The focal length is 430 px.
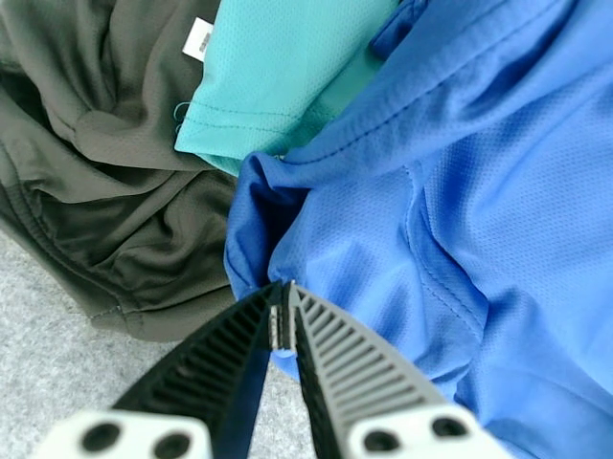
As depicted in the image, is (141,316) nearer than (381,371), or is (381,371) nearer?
(381,371)

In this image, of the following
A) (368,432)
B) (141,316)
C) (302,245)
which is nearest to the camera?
(368,432)

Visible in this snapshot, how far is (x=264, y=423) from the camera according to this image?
20.3 centimetres

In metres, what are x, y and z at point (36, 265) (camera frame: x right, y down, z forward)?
(-0.112, 0.017, 0.188)

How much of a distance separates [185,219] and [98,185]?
0.116 ft

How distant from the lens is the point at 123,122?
15.7cm

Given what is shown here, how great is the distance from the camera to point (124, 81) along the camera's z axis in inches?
6.51

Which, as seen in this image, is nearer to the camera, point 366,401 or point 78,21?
point 366,401

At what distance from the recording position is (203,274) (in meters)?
0.179

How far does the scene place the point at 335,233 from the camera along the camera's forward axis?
130 millimetres

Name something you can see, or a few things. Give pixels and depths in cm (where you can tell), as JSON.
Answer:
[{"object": "dark olive shirt", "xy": [96, 191], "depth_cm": 17.3}, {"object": "blue shirt", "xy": [460, 220]}, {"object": "teal shirt", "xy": [287, 67], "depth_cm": 15.0}]

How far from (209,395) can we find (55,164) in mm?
127

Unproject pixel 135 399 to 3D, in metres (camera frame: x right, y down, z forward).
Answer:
(-0.031, 0.033, 0.083)

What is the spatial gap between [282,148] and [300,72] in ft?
0.088

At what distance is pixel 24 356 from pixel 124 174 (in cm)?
9.7

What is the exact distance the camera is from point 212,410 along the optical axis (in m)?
0.082

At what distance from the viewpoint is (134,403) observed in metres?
0.081

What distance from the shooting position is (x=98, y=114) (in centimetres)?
15.7
